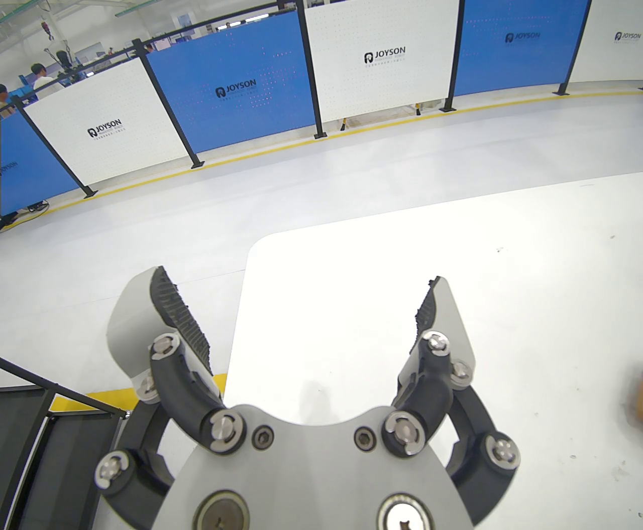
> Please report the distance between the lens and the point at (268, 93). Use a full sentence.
The camera's distance to the point at (268, 93) comes out to 2.28 m.
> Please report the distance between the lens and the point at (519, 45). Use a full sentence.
The camera's distance to the point at (519, 45) comes out to 2.17 m.
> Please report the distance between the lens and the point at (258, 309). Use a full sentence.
The camera's distance to the point at (258, 309) comes out to 0.34 m.
